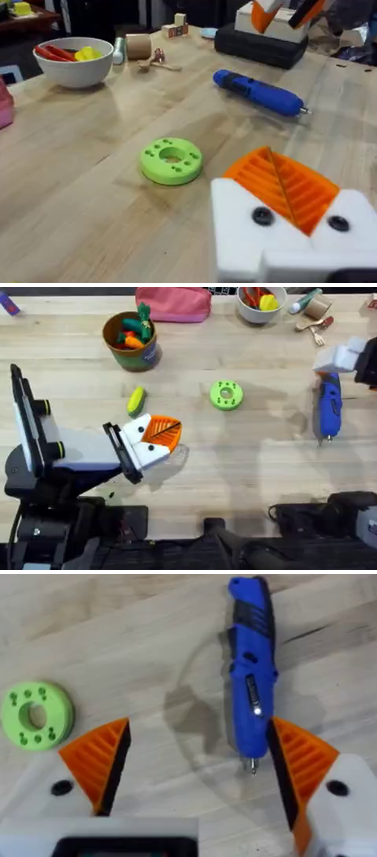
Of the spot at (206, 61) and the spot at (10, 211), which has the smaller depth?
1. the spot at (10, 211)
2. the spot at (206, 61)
1. the spot at (10, 211)
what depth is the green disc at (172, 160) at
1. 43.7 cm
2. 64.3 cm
1. 43.7 cm
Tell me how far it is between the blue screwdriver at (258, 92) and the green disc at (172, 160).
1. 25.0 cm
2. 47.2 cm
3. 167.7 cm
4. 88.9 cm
1. 25.0 cm
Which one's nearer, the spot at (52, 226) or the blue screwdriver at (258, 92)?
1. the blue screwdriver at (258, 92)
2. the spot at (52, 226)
2. the spot at (52, 226)
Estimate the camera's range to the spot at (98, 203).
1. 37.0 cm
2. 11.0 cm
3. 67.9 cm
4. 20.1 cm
1. 37.0 cm
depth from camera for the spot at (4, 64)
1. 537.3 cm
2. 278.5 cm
2. 278.5 cm
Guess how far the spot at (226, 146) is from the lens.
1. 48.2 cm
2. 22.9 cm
1. 48.2 cm
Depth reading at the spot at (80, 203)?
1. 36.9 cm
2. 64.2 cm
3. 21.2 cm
1. 36.9 cm
